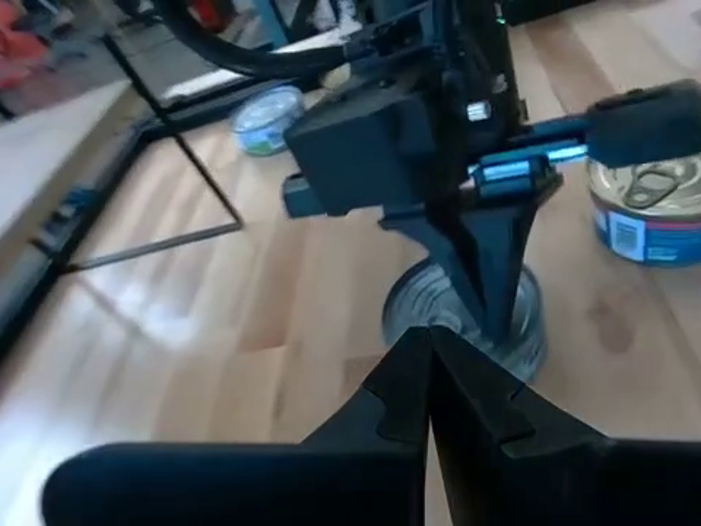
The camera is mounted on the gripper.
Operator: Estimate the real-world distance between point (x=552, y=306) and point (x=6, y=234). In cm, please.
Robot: 28.0
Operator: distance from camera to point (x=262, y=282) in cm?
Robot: 37.0
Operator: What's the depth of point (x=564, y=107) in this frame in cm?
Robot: 38.0
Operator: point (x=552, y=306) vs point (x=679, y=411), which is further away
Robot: point (x=552, y=306)
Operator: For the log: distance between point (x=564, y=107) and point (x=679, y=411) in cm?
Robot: 26.9
